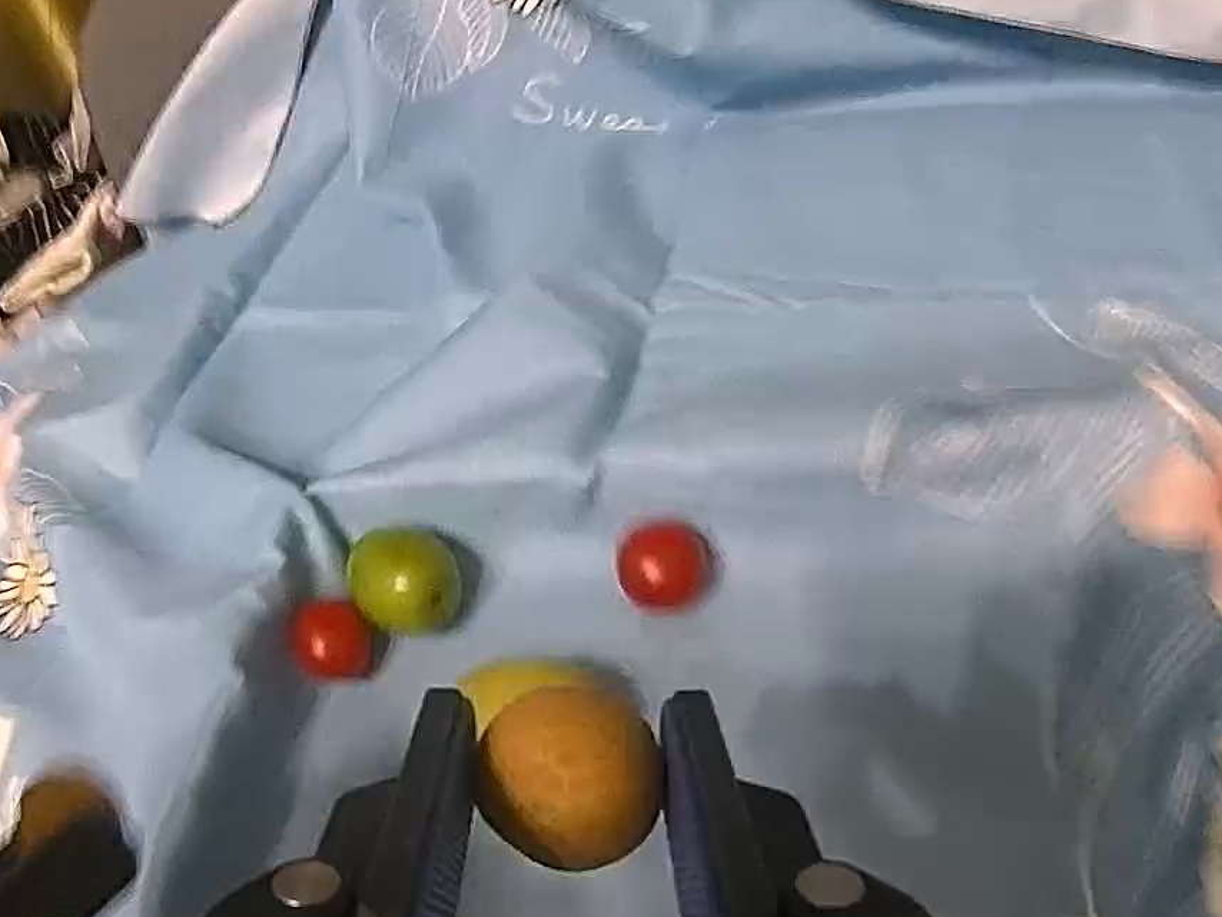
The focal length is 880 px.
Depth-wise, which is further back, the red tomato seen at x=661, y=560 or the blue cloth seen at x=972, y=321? The blue cloth is deeper.
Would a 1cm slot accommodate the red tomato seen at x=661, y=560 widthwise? no
